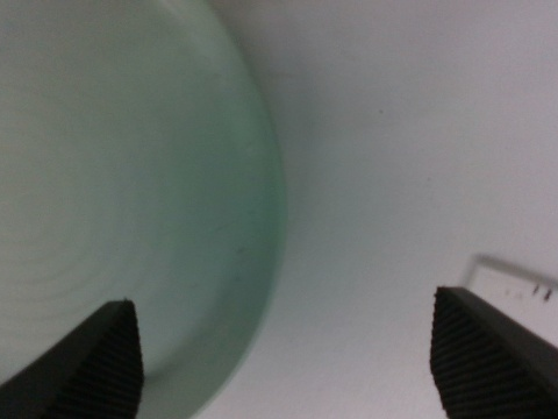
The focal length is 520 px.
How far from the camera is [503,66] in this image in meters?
0.167

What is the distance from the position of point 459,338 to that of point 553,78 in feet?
0.342

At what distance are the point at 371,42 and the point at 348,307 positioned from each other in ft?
0.300

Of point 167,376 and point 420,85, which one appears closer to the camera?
point 420,85

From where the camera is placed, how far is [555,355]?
0.283 feet

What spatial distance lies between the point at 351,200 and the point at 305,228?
1.9cm

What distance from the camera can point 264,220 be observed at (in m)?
0.182

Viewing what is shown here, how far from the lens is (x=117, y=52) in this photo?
0.170 meters

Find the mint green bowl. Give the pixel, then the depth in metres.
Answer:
(72, 198), 0.181 metres

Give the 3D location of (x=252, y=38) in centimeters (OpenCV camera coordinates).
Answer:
(-0.8, -5.5, 17.0)

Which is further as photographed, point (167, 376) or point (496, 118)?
point (167, 376)

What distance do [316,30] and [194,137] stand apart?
0.172 feet

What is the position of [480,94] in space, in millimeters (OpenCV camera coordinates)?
(64, -36, 169)

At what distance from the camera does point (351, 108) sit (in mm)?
173

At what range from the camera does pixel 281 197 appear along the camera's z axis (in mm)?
180

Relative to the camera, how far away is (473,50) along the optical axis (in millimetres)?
166

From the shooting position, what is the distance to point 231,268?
0.608 ft
